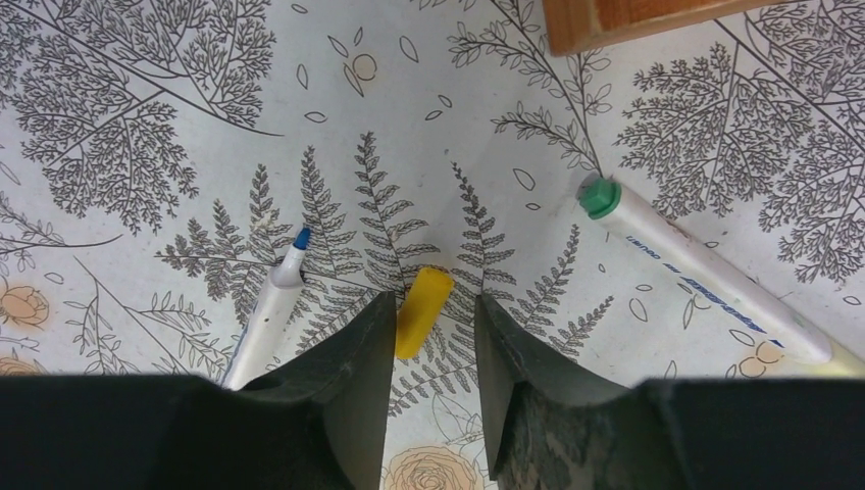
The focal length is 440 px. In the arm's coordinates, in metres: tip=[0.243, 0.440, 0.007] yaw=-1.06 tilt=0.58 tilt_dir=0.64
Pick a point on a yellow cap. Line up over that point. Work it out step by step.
Yellow cap: at (434, 283)
Spot straight below the gripper: (433, 301)
Offset right in the picture ~ 0.001 m
Offset up in the picture ~ 0.008 m
Picture right, in the arm's axes = (cos(yaw), sin(yaw)) = (cos(-1.06), sin(-1.06)) = (0.489, -0.872)
Picture up, in the arm's axes = (-sin(yaw), cos(yaw)) = (0.872, 0.489)
Move = offset right * picture right + offset up * picture up = 0.001 * (0.489, -0.872) + 0.008 * (0.872, 0.489) = (0.007, 0.003) m
Goal = tip + move = (0.243, 0.440) + (0.007, 0.003) = (0.250, 0.443) m
Length of the move = sqrt(0.007**2 + 0.003**2) = 0.008 m
Lined up to begin with (within 0.02 m)? 0.008 < 0.02, so yes
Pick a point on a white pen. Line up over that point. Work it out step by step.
White pen: at (262, 336)
Spot straight below the gripper: (433, 301)
Offset right in the picture ~ -0.058 m
Offset up in the picture ~ -0.012 m
Picture right, in the arm's axes = (cos(yaw), sin(yaw)) = (cos(-1.06), sin(-1.06)) = (0.489, -0.872)
Picture up, in the arm's axes = (-sin(yaw), cos(yaw)) = (0.872, 0.489)
Move = offset right * picture right + offset up * picture up = -0.058 * (0.489, -0.872) + (-0.012) * (0.872, 0.489) = (-0.039, 0.045) m
Goal = tip + move = (0.243, 0.440) + (-0.039, 0.045) = (0.204, 0.485) m
Length of the move = sqrt((-0.039)**2 + 0.045**2) = 0.060 m
Lined up to begin with (within 0.02 m)? 0.060 >= 0.02, so no
